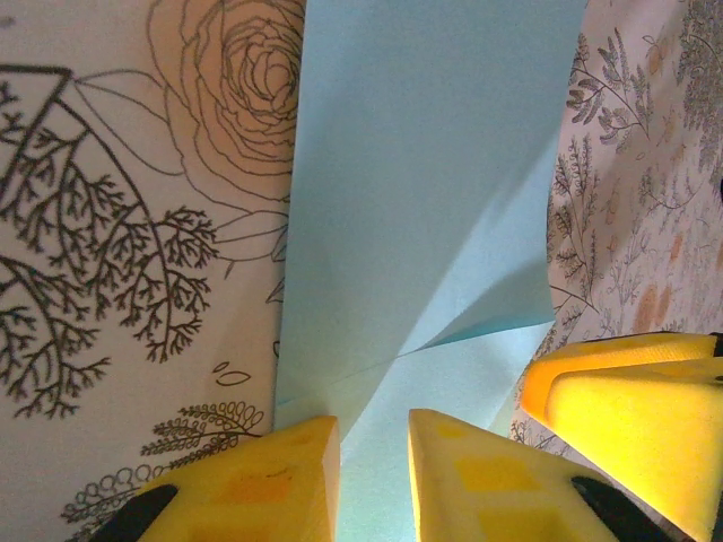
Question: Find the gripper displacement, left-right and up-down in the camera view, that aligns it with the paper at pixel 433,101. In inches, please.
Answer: right: 0.5 inches, up: 2.5 inches

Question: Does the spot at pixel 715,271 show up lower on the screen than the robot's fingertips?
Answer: no

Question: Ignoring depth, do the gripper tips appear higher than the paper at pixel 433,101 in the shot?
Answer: no

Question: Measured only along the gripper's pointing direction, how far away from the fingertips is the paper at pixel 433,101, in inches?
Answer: 1.2 inches

